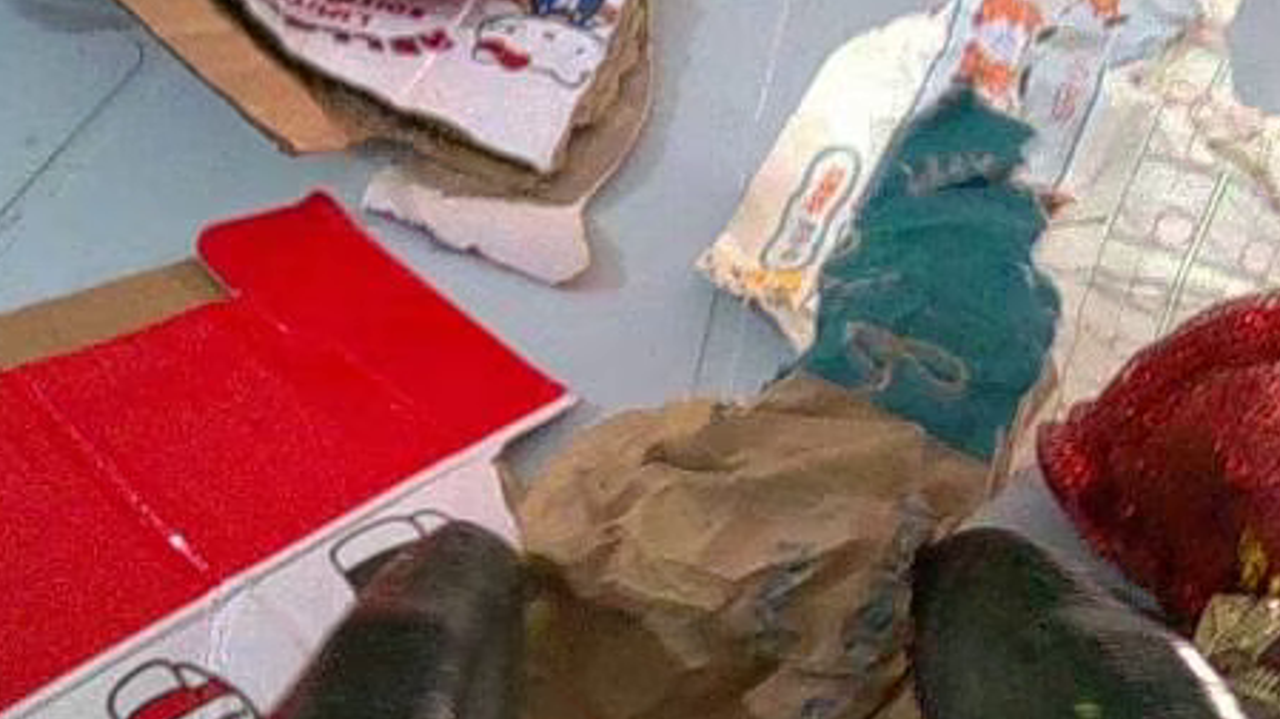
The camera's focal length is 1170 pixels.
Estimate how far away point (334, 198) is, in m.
0.176
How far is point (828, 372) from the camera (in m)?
0.110
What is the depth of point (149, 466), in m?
0.133
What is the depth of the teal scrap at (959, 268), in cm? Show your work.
Physical span: about 2.2 cm
Edge pixels: (859, 217), (1055, 317)
Span in pixels = sqrt((1055 - 859)^2 + (317 - 217)^2) = 220 px
Distance from the camera = focal length * physical span / span in pixels = 1170 * 2.2 / 220 = 11.7 cm
